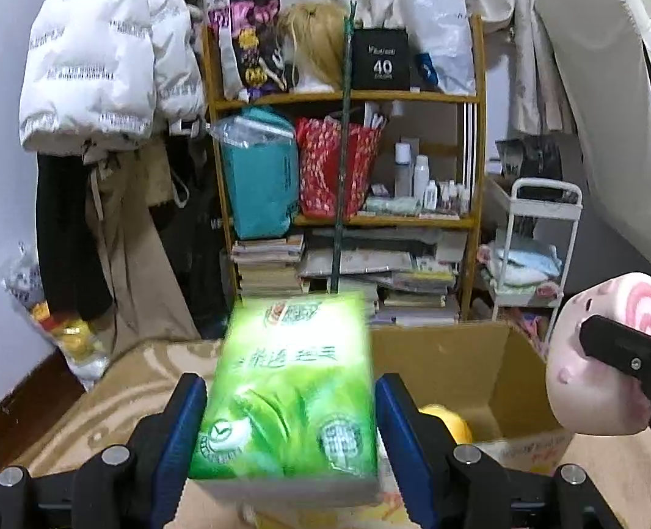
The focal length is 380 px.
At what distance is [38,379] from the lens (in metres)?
0.92

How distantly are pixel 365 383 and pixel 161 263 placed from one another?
98.2 centimetres

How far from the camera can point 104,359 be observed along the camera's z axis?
95.8 centimetres

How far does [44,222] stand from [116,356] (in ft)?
1.51

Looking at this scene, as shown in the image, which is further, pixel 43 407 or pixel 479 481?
pixel 43 407

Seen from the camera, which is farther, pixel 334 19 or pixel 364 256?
pixel 364 256

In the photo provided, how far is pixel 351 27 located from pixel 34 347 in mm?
1309

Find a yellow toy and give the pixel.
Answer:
(451,421)

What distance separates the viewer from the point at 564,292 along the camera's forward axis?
1.28m

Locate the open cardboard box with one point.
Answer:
(461,363)

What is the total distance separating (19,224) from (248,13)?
2.865ft

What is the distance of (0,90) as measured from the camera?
27.68 inches

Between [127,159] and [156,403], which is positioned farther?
[127,159]

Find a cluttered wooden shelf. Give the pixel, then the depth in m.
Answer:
(345, 192), 0.946 m

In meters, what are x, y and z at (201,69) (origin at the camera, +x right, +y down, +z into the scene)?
(-0.308, -0.510, 0.844)

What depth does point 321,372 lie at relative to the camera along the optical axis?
4.37 inches

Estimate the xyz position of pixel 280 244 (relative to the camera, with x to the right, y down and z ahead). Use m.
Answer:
(-0.122, -0.055, 1.009)

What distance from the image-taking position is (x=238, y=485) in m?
0.09

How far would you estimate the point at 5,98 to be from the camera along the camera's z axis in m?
0.73

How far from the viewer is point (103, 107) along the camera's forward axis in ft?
1.87

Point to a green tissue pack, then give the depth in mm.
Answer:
(290, 387), 108 mm
